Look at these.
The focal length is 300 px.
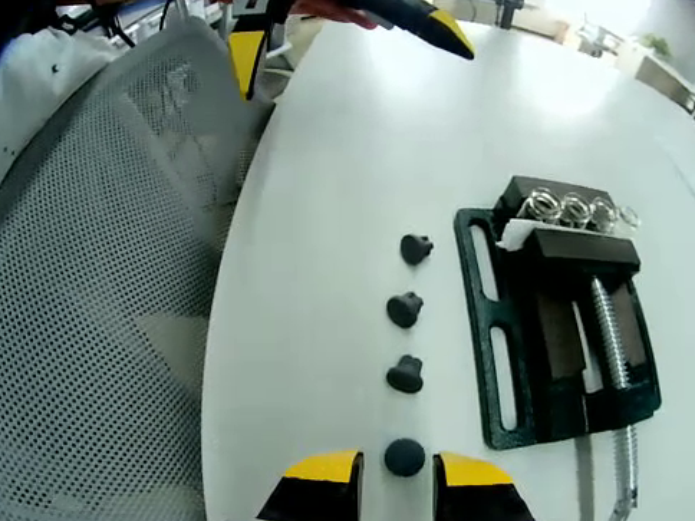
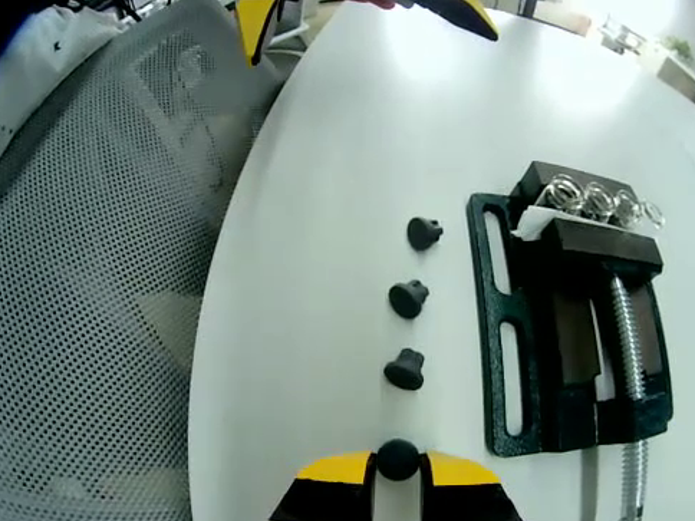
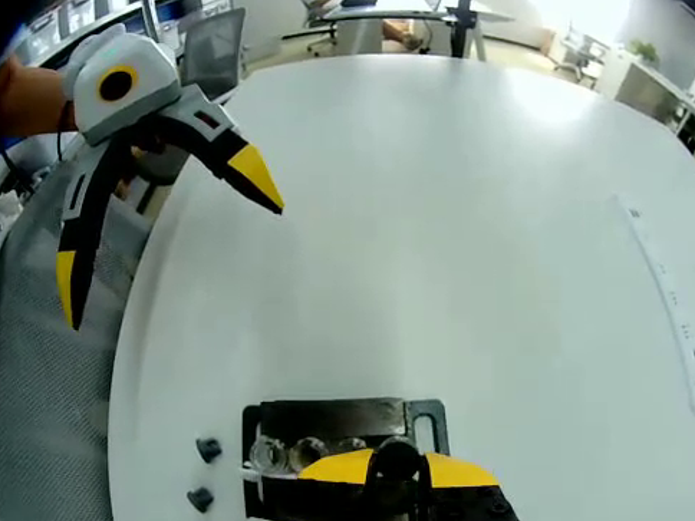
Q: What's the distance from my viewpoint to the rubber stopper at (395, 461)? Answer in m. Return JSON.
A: {"result_m": 0.106}
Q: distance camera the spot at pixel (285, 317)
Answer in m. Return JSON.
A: {"result_m": 0.229}
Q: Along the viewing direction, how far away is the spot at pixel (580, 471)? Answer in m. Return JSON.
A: {"result_m": 0.133}
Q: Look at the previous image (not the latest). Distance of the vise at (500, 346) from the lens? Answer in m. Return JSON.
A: {"result_m": 0.130}
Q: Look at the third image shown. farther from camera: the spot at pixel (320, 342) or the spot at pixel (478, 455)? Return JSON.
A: {"result": "spot at pixel (320, 342)"}
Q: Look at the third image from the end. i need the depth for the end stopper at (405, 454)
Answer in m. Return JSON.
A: {"result_m": 0.113}
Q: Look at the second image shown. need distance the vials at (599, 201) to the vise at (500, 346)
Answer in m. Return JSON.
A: {"result_m": 0.093}
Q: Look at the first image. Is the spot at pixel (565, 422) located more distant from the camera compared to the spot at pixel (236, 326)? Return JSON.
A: {"result": false}
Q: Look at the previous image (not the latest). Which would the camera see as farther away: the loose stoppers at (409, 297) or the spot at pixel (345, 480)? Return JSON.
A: {"result": "loose stoppers at (409, 297)"}
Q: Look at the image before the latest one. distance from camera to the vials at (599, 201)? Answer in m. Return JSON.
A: {"result_m": 0.114}
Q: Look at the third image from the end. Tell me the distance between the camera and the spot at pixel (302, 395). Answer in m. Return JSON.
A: {"result_m": 0.147}
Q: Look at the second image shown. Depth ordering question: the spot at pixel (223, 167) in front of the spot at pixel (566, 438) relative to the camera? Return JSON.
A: {"result": false}
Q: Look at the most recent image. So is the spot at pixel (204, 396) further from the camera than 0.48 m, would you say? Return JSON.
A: {"result": false}
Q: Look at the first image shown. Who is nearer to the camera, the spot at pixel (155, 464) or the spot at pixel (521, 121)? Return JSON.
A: {"result": "spot at pixel (155, 464)"}
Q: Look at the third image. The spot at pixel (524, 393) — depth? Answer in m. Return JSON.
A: {"result_m": 0.176}
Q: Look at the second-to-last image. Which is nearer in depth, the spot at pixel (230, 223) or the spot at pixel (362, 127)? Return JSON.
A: {"result": "spot at pixel (230, 223)"}
